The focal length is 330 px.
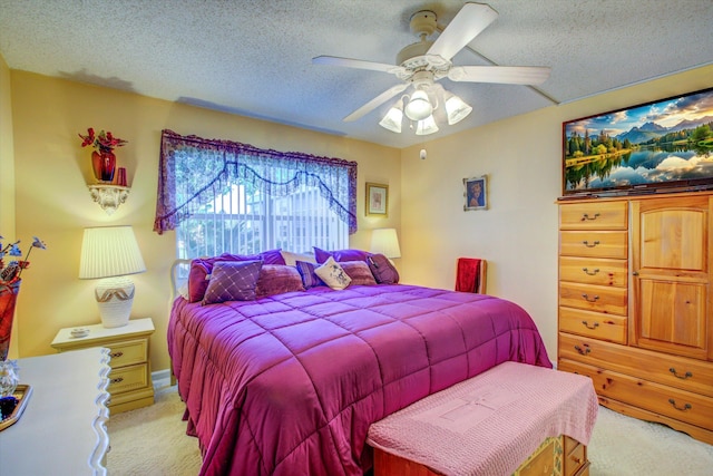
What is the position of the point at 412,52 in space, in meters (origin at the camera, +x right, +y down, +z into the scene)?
(0.31, -1.01, 1.77)

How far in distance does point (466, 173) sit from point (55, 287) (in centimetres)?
402

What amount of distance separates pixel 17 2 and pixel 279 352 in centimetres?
225

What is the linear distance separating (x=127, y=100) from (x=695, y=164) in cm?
444

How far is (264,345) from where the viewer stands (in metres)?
1.52

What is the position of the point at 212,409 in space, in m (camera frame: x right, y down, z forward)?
(-0.71, 0.84, 1.60)

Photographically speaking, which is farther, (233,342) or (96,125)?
(96,125)

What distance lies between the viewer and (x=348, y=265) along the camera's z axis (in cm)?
328

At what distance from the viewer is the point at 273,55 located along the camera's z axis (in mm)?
2209

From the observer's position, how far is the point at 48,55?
2.19 m

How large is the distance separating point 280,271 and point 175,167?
4.42 ft

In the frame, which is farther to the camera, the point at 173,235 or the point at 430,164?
the point at 430,164

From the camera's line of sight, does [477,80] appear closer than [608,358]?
Yes

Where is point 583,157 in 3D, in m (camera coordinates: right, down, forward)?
(2.01, -0.71, 2.89)

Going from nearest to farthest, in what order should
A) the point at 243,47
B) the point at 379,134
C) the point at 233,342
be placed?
1. the point at 233,342
2. the point at 243,47
3. the point at 379,134

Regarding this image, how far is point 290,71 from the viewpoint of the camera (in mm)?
2439

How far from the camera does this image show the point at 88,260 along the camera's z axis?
239cm

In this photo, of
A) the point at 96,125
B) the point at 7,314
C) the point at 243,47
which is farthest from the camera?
the point at 96,125

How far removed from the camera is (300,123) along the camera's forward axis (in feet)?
11.8

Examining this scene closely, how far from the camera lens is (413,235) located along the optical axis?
14.9 feet

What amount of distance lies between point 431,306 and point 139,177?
8.71 ft

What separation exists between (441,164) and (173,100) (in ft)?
9.85

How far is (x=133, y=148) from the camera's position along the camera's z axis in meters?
2.78
